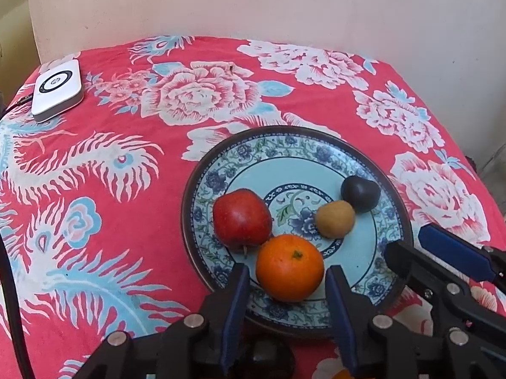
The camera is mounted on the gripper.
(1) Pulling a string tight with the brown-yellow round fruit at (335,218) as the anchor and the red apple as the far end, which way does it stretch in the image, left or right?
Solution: Left
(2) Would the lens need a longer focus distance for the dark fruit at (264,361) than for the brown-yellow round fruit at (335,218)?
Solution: No
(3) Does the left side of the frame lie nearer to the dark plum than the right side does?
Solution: No
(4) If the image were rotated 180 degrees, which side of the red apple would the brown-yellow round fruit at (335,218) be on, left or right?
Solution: Left
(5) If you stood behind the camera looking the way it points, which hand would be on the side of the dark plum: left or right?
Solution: Right
